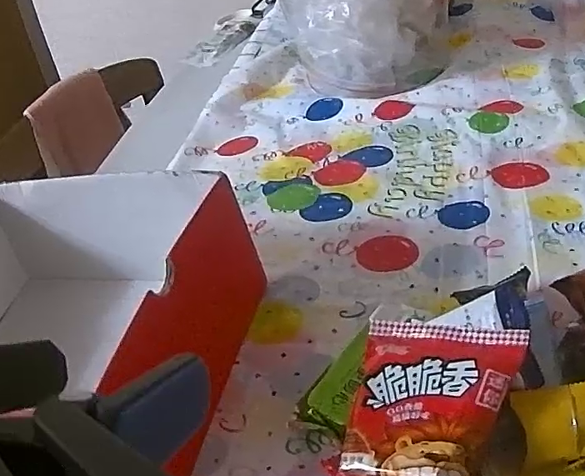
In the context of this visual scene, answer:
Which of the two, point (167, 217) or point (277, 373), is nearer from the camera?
point (277, 373)

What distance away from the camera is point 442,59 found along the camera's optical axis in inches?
26.88

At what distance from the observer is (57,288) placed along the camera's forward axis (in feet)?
1.787

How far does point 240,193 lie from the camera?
23.13 inches

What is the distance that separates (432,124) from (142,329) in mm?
383

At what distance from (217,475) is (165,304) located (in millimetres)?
106

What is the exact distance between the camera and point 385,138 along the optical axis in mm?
599

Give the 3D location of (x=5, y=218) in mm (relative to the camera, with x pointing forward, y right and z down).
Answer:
(531, -267, -15)

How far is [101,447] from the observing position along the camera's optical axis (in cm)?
7.7

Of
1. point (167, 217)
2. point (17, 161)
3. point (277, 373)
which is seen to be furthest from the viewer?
point (17, 161)

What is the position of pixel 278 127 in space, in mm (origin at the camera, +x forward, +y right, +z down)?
(676, -17, -121)

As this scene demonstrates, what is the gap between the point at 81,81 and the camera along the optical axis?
2.987 ft

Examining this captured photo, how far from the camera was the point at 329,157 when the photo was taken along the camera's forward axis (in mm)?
599

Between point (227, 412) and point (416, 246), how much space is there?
7.42 inches

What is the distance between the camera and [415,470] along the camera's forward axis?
0.278m

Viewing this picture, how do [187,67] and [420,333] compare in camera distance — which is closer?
[420,333]

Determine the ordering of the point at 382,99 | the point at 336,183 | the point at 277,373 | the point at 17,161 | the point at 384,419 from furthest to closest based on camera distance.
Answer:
the point at 17,161 → the point at 382,99 → the point at 336,183 → the point at 277,373 → the point at 384,419

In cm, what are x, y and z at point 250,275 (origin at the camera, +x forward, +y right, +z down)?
(44.9, -3.1, 2.7)

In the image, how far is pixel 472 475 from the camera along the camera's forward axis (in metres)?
0.280

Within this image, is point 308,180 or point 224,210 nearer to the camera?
point 224,210

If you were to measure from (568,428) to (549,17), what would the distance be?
0.641 metres

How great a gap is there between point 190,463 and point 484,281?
0.231m

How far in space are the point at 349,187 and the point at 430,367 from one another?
0.860ft
